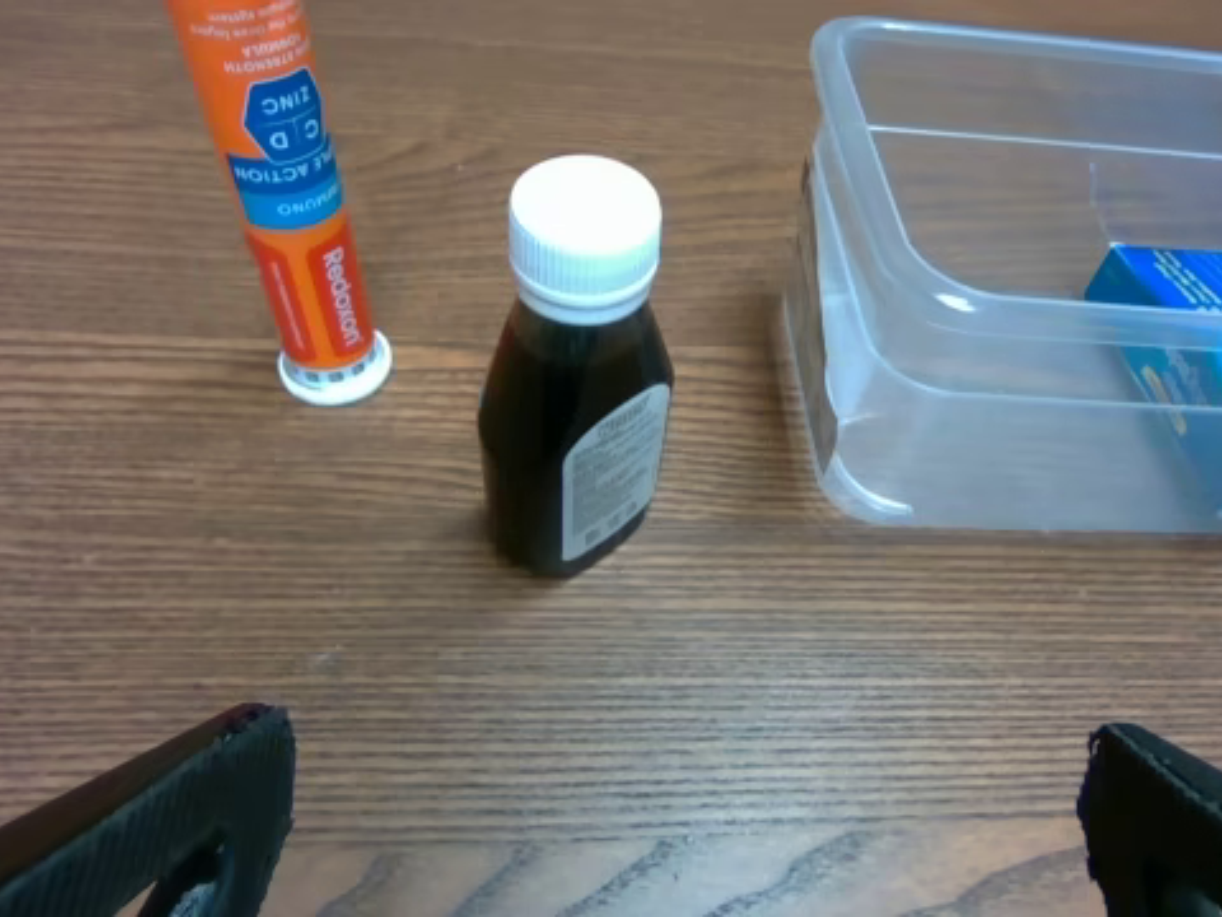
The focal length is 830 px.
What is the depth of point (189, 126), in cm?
33.8
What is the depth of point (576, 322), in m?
0.163
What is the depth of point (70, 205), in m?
0.299
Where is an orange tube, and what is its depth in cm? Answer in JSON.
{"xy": [250, 80], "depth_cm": 17.9}
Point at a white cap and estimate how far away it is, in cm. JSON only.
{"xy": [584, 207], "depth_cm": 15.7}
